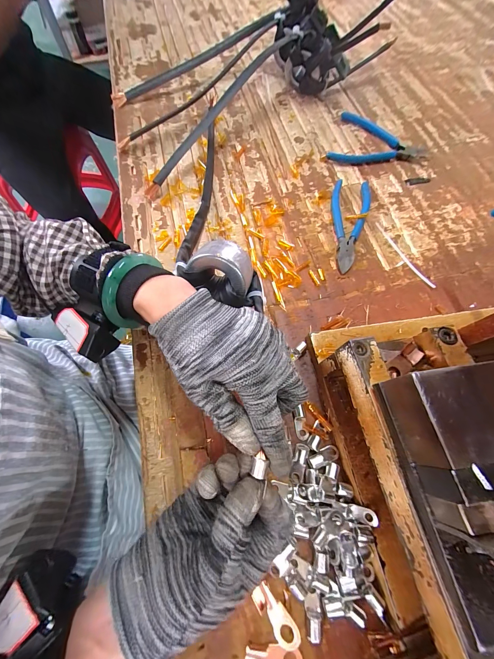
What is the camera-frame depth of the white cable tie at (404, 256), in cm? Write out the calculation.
Opposite edges: (376, 225), (434, 289)
True size across the line of sight ≈ 10.8 cm
Size in the image = √((434 - 376)² + (289 - 225)²) = 86 px
Focal length ≈ 260 px
Distance from the camera = focal length · true size / size in the image = 260 · 10.8 / 86 = 32.7 cm
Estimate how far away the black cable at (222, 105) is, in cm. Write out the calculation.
Opposite edges: (295, 28), (146, 195)
True size across the line of sight ≈ 32.1 cm
Size in the image = √((295 - 146)² + (195 - 28)²) = 224 px
Distance from the camera = focal length · true size / size in the image = 260 · 32.1 / 224 = 37.3 cm
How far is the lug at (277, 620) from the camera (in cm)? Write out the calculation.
Opposite edges: (257, 586), (296, 650)
True size across the line of sight ≈ 5.6 cm
Size in the image = √((296 - 257)² + (650 - 586)²) = 75 px
Distance from the camera = focal length · true size / size in the image = 260 · 5.6 / 75 = 19.4 cm
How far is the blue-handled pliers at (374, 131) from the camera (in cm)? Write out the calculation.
Opposite edges: (341, 120), (426, 153)
True size across the line of sight ≈ 14.0 cm
Size in the image = √((426 - 341)² + (153 - 120)²) = 91 px
Distance from the camera = focal length · true size / size in the image = 260 · 14.0 / 91 = 40.0 cm
